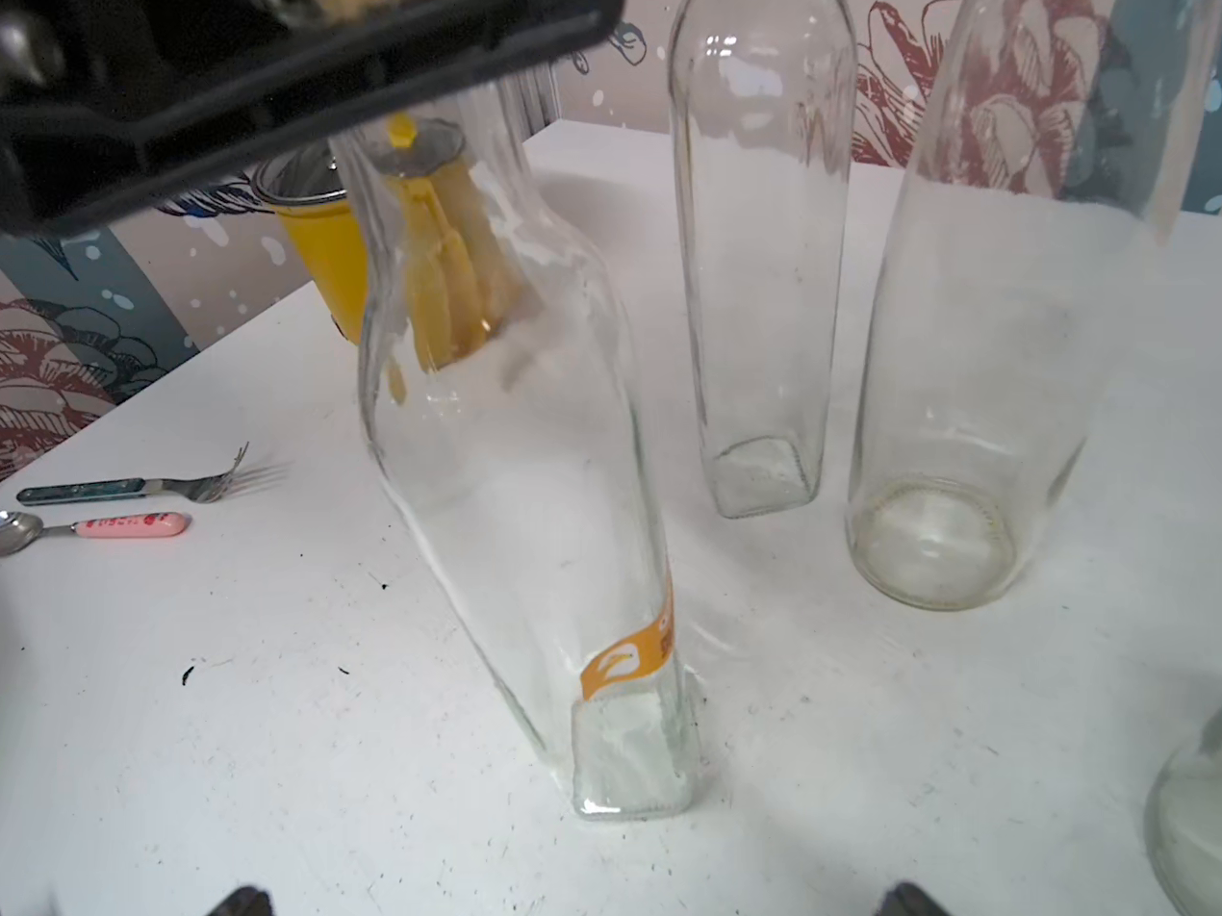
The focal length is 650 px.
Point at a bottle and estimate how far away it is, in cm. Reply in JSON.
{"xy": [763, 36], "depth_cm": 19.5}
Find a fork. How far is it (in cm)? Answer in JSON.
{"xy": [205, 489], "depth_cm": 44.6}
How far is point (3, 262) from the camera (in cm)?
51.5
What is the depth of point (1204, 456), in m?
0.298
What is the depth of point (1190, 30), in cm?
13.5
